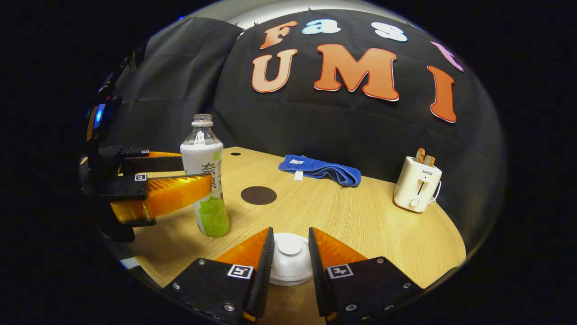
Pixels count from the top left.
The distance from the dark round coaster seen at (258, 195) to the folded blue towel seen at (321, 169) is 0.26 meters.
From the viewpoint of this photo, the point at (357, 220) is 0.28 meters away.
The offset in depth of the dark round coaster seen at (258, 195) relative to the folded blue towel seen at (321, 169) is -0.16 meters.
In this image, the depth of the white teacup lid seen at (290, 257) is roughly 0.11 meters.
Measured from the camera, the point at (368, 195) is 0.40 meters away.
